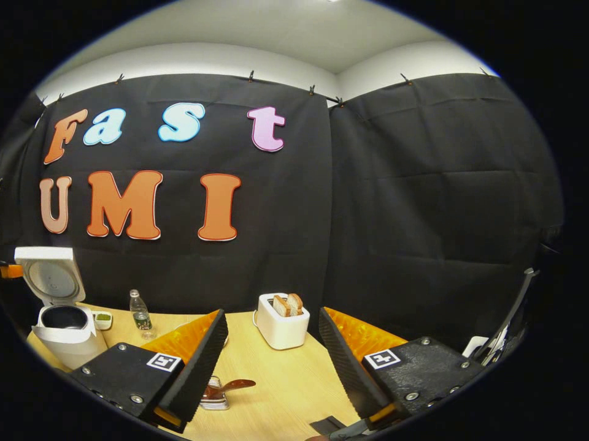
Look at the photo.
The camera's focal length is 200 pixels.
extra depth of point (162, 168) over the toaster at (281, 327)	13.0 cm
